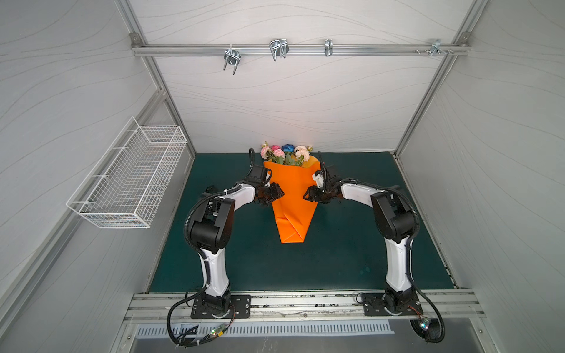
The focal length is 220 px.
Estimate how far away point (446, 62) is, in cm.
86.9
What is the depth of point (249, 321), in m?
0.730
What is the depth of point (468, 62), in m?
0.813
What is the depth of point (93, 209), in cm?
58.6
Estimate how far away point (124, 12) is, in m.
0.727
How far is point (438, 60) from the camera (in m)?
0.893
